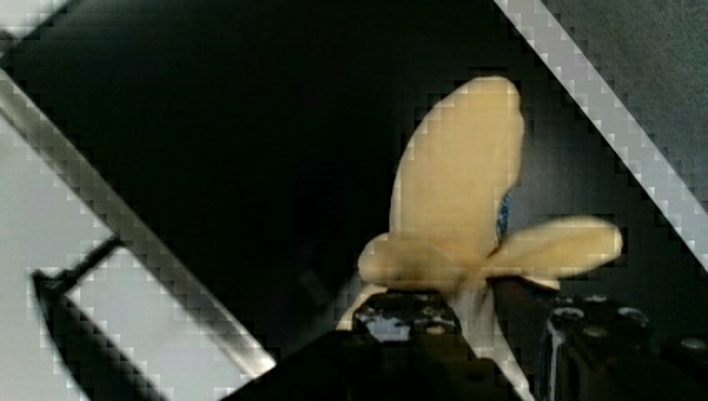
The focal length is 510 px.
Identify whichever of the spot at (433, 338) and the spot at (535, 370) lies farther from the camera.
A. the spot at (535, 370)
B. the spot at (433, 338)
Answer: A
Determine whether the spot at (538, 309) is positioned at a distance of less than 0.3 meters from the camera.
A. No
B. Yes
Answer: B
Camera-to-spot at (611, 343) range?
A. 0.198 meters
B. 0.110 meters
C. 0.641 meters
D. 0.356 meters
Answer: B
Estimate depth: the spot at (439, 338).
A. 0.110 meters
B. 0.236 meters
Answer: A
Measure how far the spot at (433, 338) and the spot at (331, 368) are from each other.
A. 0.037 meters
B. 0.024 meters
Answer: B
